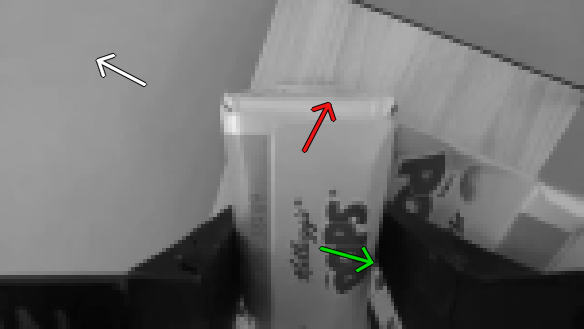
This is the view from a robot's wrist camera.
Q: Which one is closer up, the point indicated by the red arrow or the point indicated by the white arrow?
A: The point indicated by the red arrow is closest.
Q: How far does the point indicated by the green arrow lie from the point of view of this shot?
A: That's 82 mm.
